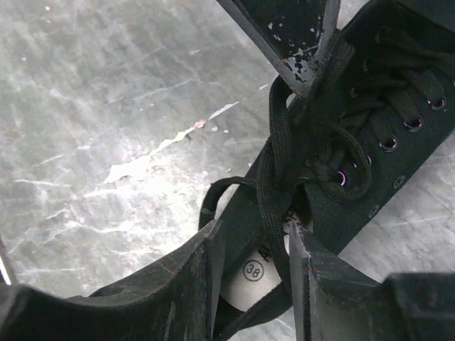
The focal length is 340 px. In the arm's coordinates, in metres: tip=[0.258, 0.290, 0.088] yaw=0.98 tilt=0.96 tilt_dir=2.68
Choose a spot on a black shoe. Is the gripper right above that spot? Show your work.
Black shoe: pixel (434, 46)
Where the gripper would land: (262, 228)
Error right in the image: about 0.085 m
Error up in the image: about 0.092 m
Image right, in the arm's axes = (cos(yaw), sin(yaw)) = (cos(0.98), sin(0.98)) = (0.557, 0.830)
Image up, in the arm's axes = (-sin(yaw), cos(yaw)) = (-0.830, 0.557)
Move = error right * image right + error up * image up = 0.085 * (0.557, 0.830) + 0.092 * (-0.830, 0.557) = (-0.029, 0.122) m
New position = tip + move = (0.258, 0.290) + (-0.029, 0.122) = (0.229, 0.412) m
Distance to move = sqrt((-0.029)^2 + 0.122^2) = 0.125 m
Lined up (within 0.02 m)? 0.125 >= 0.02, so no
